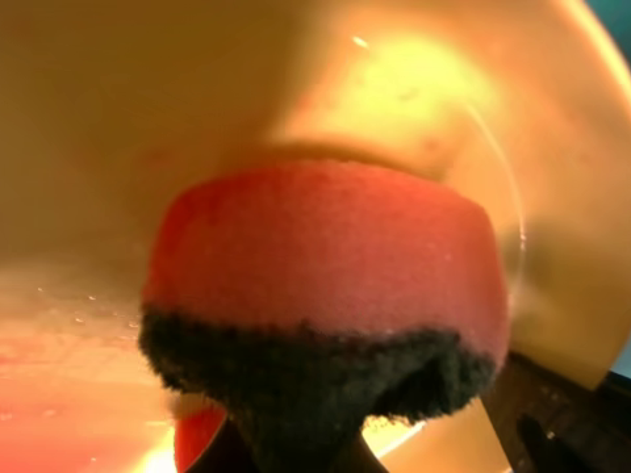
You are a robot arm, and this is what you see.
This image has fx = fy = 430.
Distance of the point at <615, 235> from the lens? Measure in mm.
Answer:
89mm
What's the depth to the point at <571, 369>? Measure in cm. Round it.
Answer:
10cm
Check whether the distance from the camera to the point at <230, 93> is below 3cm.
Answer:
no
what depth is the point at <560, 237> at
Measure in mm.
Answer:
92mm
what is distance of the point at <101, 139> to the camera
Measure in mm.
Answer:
60mm
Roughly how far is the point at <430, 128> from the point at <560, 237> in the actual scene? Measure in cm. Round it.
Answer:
4cm
